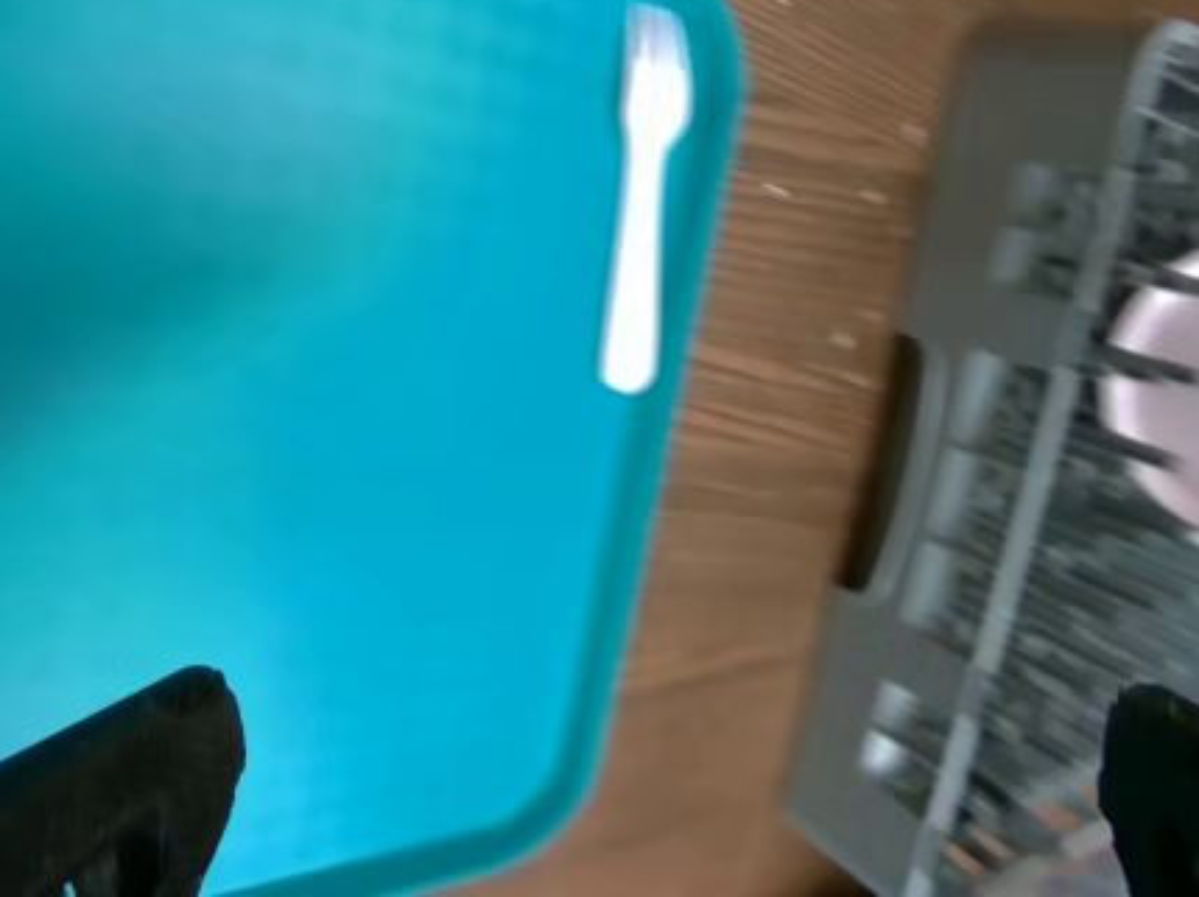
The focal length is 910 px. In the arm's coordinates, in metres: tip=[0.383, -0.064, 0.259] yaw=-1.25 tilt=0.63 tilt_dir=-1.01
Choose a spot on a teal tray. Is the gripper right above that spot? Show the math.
Teal tray: at (202, 417)
Going straight down, the gripper lands at: (209, 291)
Error right in the picture ≈ -0.008 m
Error up in the picture ≈ -0.044 m
Picture right, in the arm's axes = (cos(yaw), sin(yaw)) = (cos(-1.25), sin(-1.25)) = (0.315, -0.949)
Picture up, in the arm's axes = (-sin(yaw), cos(yaw)) = (0.949, 0.315)
Move = error right · picture right + error up · picture up = -0.008 · (0.315, -0.949) + (-0.044) · (0.949, 0.315) = (-0.044, -0.006) m
New position = tip + move = (0.383, -0.064) + (-0.044, -0.006) = (0.339, -0.070) m
Length of the move = √((-0.044)² + (-0.006)²) = 0.044 m
Lined up (within 0.02 m)? 0.044 ≥ 0.02, so no
